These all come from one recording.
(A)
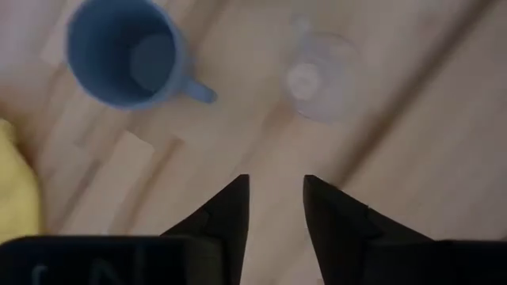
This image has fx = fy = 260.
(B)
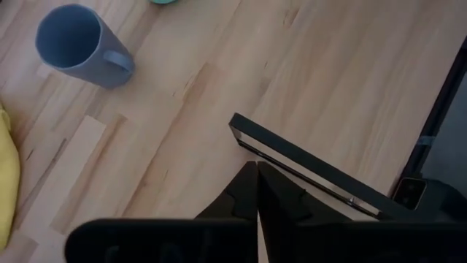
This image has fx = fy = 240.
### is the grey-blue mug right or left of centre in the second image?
left

